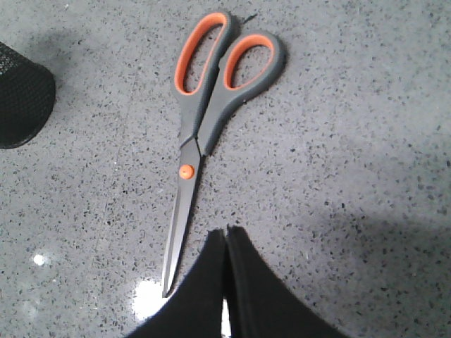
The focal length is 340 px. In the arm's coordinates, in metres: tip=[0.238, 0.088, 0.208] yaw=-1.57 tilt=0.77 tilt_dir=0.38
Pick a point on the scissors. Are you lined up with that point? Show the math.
Scissors: pixel (207, 105)
Going straight down, the gripper lands at: (287, 266)
Gap right in the image ≈ -0.044 m
Gap up in the image ≈ 0.110 m
Image right, in the arm's axes = (cos(yaw), sin(yaw)) = (cos(-1.57), sin(-1.57)) = (0.001, -1.000)
Image up, in the arm's axes = (-sin(yaw), cos(yaw)) = (1.000, 0.001)
Move = gap right · image right + gap up · image up = -0.044 · (0.001, -1.000) + 0.110 · (1.000, 0.001) = (0.110, 0.044) m
New position = tip + move = (0.238, 0.088) + (0.110, 0.044) = (0.348, 0.132) m
Distance to move = √(0.110² + 0.044²) = 0.118 m
Lined up (within 0.02 m)? 0.118 ≥ 0.02, so no
